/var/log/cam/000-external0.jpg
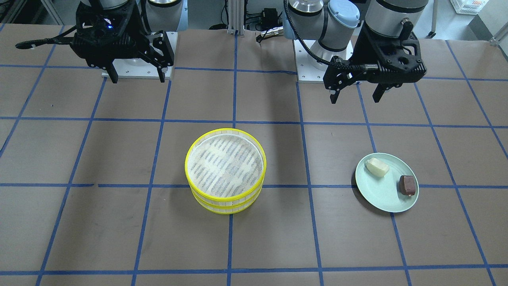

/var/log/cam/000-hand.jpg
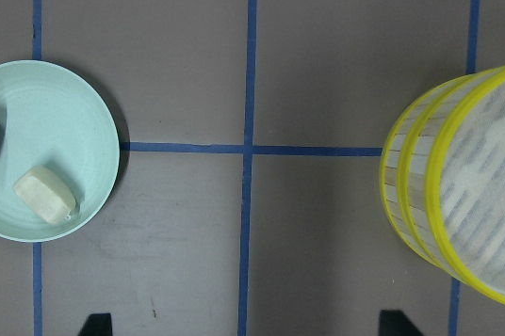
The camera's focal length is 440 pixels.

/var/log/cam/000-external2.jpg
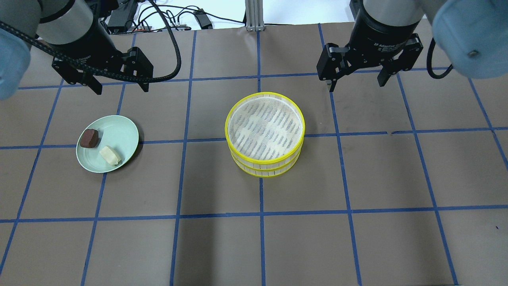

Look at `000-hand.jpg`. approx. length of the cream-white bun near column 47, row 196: 65 millimeters
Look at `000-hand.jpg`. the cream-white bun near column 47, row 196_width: 44 millimeters
